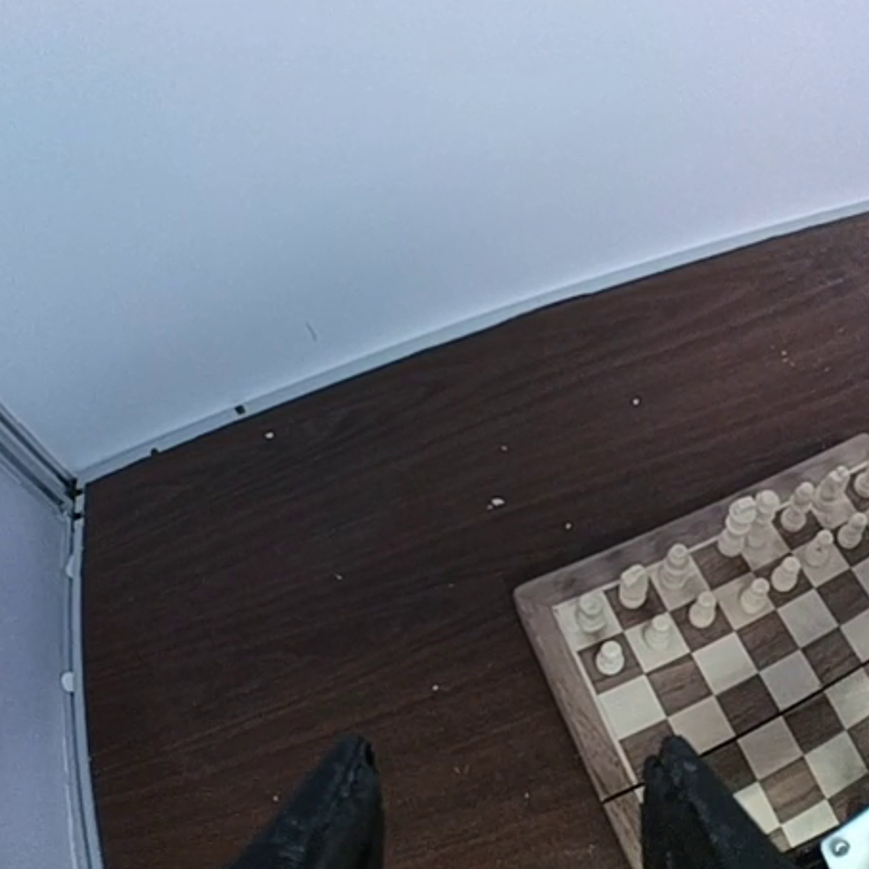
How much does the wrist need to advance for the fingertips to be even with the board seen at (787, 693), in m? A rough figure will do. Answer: 0.18 m
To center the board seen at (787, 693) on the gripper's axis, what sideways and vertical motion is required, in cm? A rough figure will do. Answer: right by 16 cm, down by 19 cm
